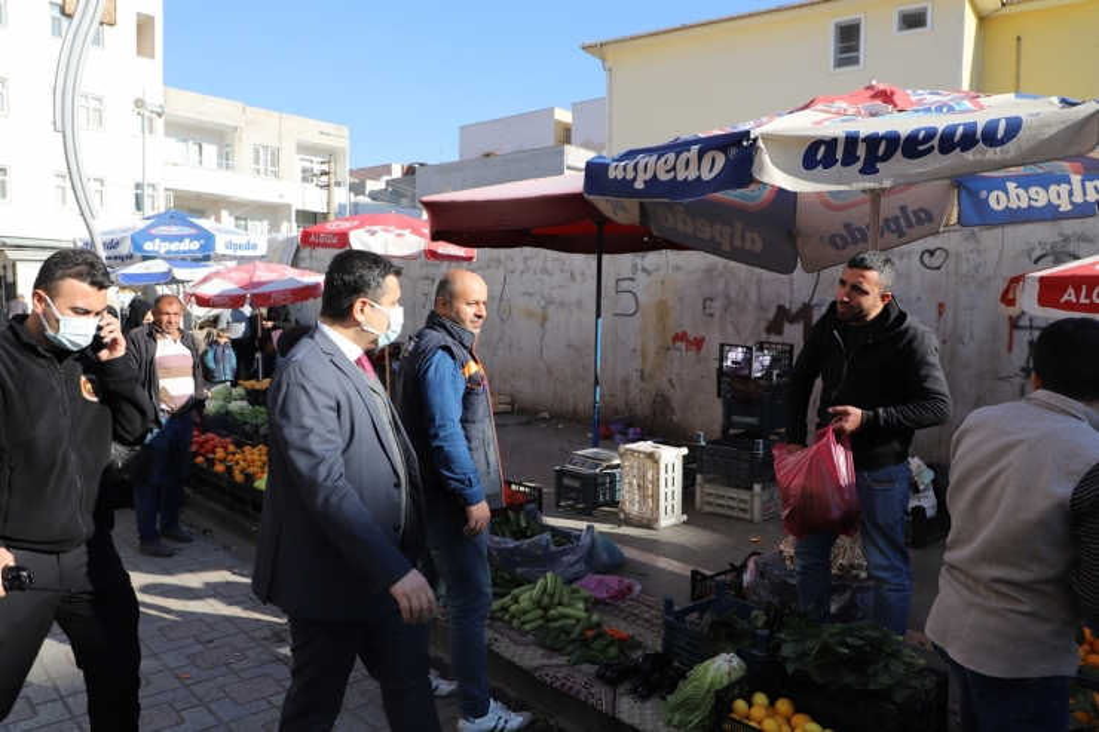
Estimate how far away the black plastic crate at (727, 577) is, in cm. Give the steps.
Edges: (691, 601), (760, 553)
Actual span ≈ 48.4 cm
Span in the image = √((760 − 691)² + (601 − 553)²) = 84 px
Focal length ≈ 810 px
Depth = focal length × actual span / span in the image = 810 × 48.4 / 84 = 466.7 cm
